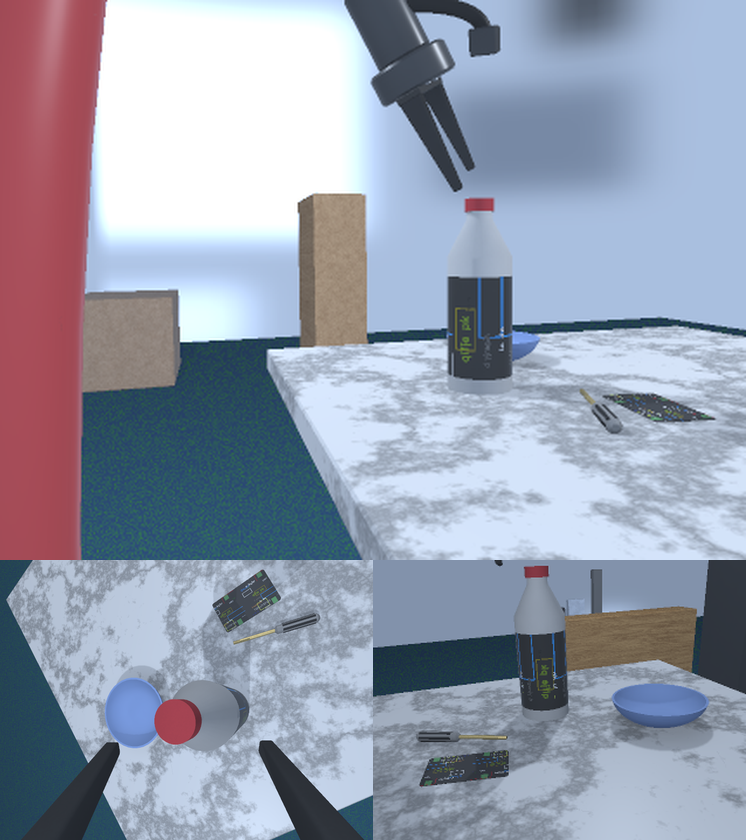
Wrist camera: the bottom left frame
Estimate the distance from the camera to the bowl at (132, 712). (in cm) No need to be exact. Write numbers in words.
thirty-seven centimetres
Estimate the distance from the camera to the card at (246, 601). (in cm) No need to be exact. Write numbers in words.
thirty centimetres
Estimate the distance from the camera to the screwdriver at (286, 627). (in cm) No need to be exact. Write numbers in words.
twenty-seven centimetres
